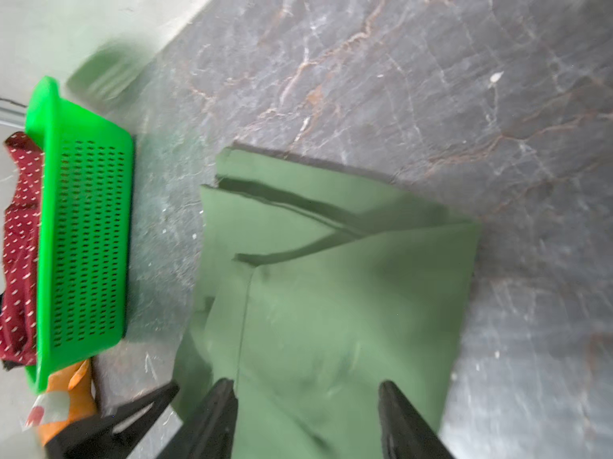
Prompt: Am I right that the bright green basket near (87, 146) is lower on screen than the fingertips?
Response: No.

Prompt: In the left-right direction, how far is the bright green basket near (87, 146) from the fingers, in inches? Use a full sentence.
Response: I need to move sideways to line up with the bright green basket, and the move is 10.9 inches left.

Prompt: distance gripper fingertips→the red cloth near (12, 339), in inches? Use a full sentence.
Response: From the end effector fingertips to the red cloth it is 15.2 inches.

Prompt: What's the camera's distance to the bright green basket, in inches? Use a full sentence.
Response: The bright green basket appears at a camera distance of 13.0 inches.

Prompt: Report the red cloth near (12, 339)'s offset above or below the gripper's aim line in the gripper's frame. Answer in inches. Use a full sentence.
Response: The gripper's vertical error to the red cloth near (12, 339), expressed in its own frame, is 5.4 inches down.

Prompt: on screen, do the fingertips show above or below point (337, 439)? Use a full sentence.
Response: In the image, the fingertips are above point (337, 439).

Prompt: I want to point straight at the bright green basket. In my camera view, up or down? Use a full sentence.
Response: In image space, the end effector points at the bright green basket after moving up.

